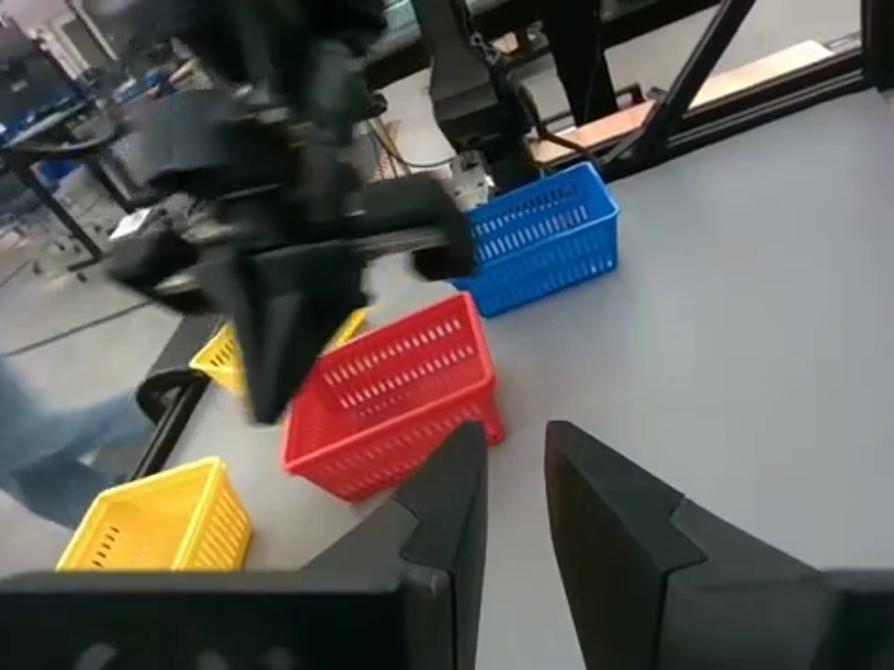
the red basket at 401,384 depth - 51.6 centimeters.
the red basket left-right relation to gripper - Left.
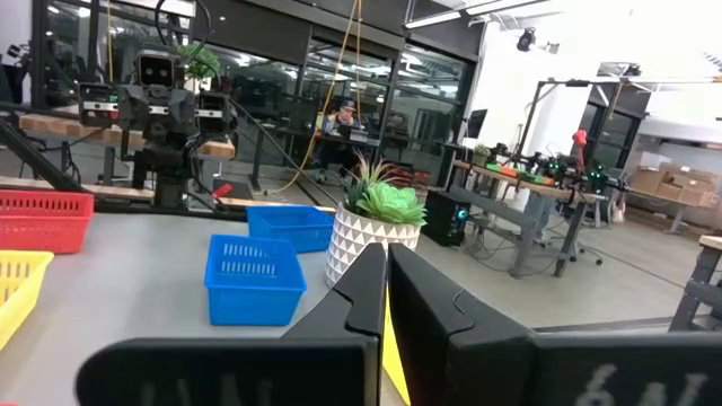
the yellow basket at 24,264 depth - 36.2 centimeters.
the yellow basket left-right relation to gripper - Left.
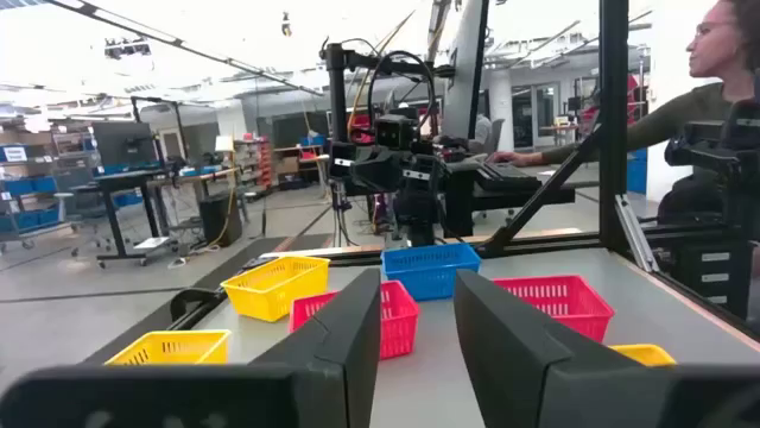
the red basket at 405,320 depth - 48.1 centimeters.
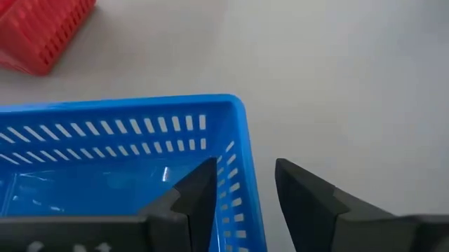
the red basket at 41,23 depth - 17.4 centimeters.
